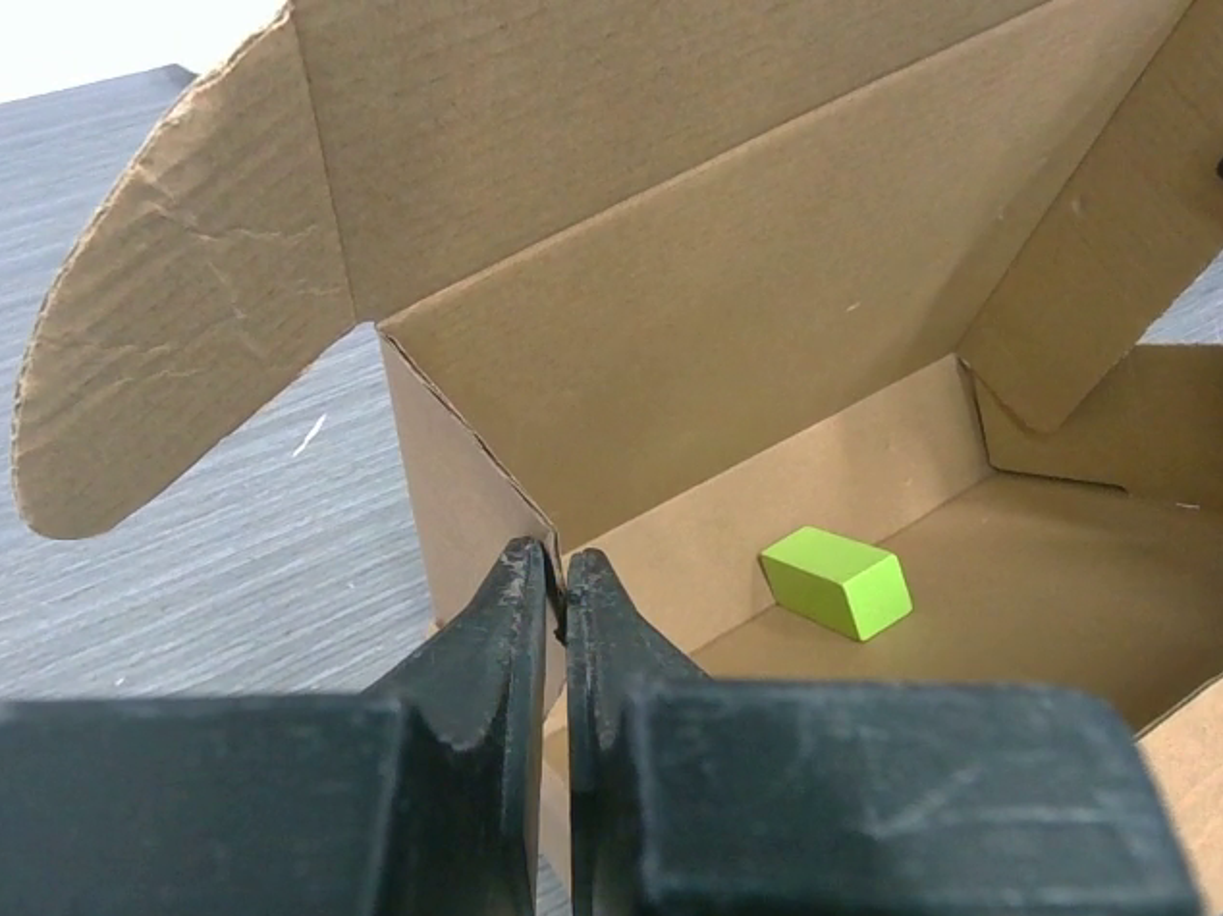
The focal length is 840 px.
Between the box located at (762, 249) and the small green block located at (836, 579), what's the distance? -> around 0.132 m
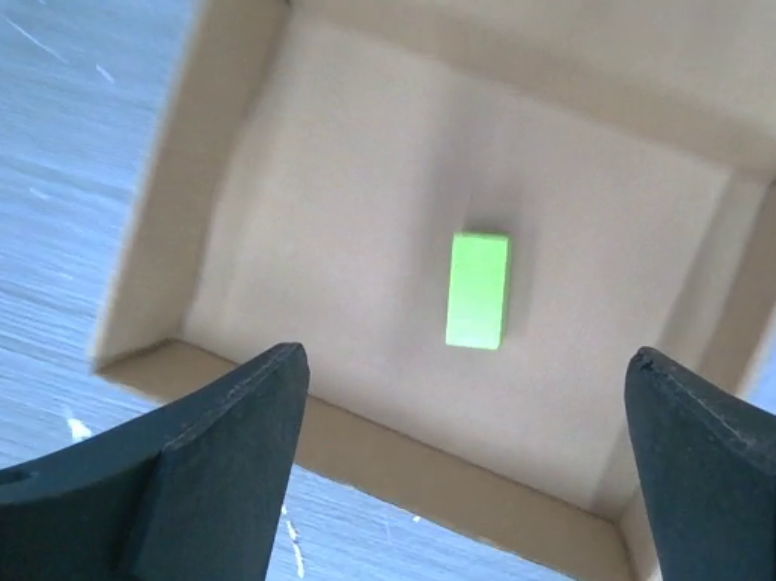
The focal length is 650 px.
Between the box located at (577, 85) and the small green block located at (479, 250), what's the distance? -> around 0.083 m
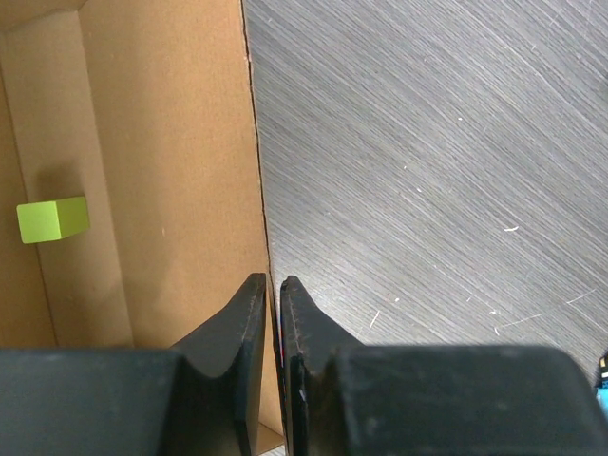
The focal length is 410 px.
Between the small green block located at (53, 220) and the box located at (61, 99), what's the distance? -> around 0.084 m
